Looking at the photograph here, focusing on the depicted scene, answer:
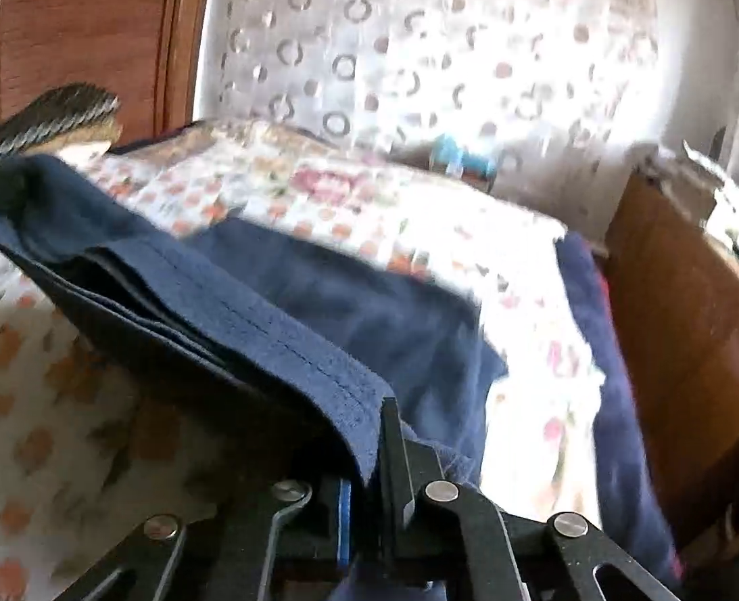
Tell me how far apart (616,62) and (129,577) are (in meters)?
2.322

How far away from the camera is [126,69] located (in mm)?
1019

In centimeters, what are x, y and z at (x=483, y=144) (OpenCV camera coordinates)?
(59.2, -80.8, 204.5)

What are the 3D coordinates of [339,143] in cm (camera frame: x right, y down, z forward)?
(-16.5, -85.6, 221.4)

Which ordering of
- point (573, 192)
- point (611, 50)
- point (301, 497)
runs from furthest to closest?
point (573, 192), point (611, 50), point (301, 497)

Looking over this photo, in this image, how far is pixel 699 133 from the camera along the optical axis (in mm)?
1616

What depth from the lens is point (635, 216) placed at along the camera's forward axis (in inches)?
68.01

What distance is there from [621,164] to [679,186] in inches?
21.51

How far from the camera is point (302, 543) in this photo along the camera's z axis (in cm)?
6.9

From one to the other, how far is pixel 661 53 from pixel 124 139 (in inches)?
93.91

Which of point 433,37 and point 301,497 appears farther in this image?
point 433,37

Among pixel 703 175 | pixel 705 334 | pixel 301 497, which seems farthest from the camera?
pixel 703 175

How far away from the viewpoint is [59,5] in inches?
25.37

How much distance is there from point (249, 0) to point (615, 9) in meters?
1.893

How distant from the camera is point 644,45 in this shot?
1.477 metres

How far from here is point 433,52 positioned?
1.832m

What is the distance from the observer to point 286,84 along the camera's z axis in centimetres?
209.1

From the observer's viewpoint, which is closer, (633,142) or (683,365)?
(683,365)

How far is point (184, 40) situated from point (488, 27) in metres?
1.375

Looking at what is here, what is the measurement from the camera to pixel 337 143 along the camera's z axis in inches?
87.22

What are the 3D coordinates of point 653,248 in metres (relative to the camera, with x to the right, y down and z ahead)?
(1.212, -0.225, 1.511)

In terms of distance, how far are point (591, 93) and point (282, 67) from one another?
161.9 centimetres
